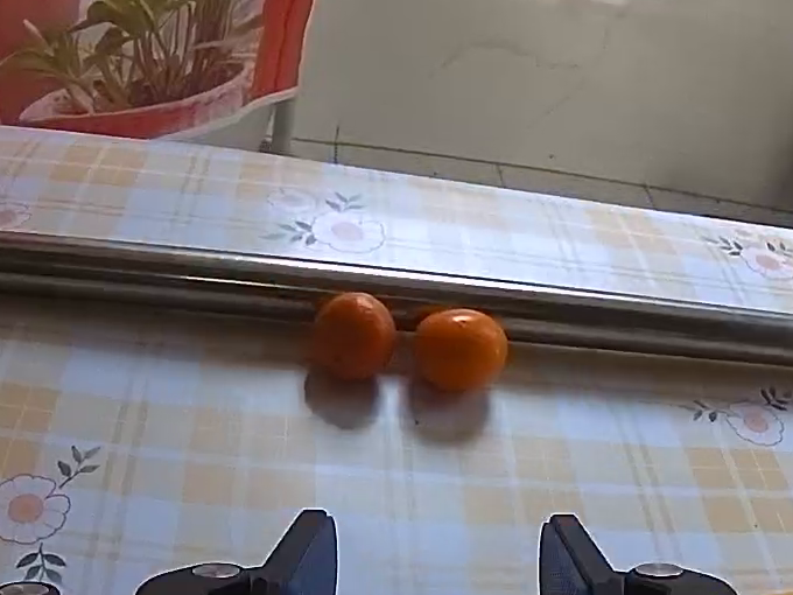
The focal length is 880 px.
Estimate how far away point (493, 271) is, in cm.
45.8
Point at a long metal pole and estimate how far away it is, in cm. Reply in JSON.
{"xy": [211, 281], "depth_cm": 37.1}
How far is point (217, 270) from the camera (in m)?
0.372
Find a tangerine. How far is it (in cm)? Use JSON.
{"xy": [353, 329], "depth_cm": 35.6}
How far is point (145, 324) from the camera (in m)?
0.370
